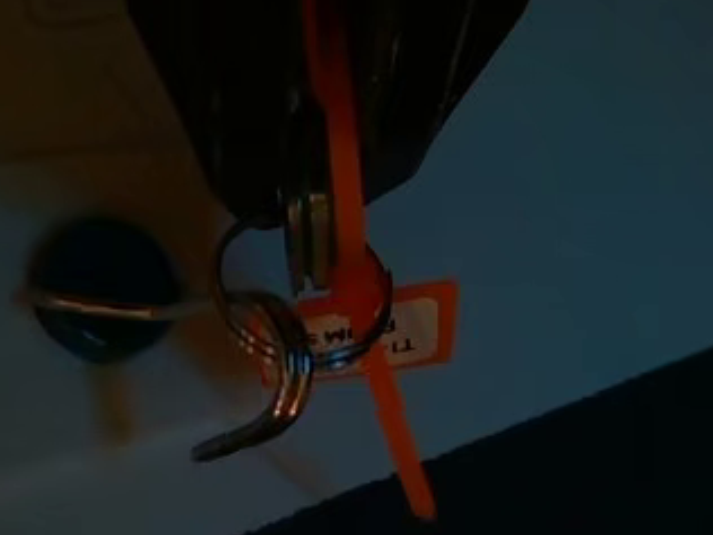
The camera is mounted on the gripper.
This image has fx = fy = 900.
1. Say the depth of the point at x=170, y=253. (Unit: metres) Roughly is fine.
Looks like 0.13 m.
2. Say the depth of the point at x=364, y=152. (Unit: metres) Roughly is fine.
Looks like 0.09 m.
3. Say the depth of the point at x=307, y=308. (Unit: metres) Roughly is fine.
Looks like 0.10 m.
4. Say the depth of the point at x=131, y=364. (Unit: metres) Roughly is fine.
Looks like 0.13 m.
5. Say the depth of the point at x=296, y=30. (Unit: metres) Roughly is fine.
Looks like 0.08 m.
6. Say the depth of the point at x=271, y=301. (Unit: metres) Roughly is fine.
Looks like 0.11 m.
